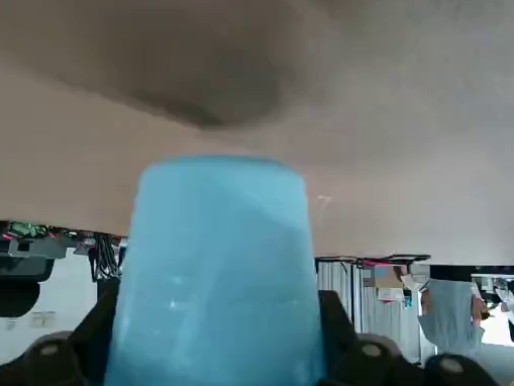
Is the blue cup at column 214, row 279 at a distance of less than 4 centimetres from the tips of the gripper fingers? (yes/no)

no

